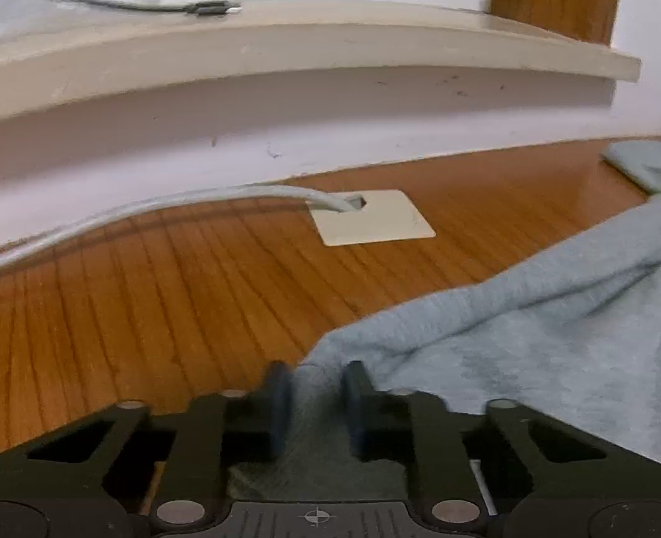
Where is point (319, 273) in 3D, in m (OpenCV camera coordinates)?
(-0.005, 0.002, 0.234)

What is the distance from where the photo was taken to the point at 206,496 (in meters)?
0.064

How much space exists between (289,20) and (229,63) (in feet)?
0.134

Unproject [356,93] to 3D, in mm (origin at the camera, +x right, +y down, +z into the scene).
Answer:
(18, -117, 299)

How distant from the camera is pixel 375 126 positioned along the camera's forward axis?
0.321 m

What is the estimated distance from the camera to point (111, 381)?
6.57 inches

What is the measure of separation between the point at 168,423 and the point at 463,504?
0.193ft

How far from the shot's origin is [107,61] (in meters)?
0.175

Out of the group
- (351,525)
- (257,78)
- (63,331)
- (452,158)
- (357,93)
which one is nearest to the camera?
(351,525)

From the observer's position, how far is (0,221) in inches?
8.71

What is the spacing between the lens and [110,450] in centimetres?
7.3

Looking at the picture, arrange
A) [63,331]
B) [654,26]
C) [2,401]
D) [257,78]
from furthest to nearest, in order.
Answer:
[654,26]
[257,78]
[63,331]
[2,401]

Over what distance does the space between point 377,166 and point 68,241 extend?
0.714ft

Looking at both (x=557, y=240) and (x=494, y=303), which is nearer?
(x=494, y=303)

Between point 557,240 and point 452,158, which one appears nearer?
point 557,240

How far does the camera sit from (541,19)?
1.229 feet

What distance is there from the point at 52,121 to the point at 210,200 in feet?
0.352

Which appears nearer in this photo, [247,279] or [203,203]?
[247,279]

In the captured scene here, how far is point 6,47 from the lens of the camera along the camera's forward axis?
169 mm

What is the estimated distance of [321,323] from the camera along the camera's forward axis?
0.205 meters

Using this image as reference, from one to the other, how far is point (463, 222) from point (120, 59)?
216 millimetres

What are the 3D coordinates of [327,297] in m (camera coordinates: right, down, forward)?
(-0.001, 0.013, 0.219)

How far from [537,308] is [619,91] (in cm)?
42.1
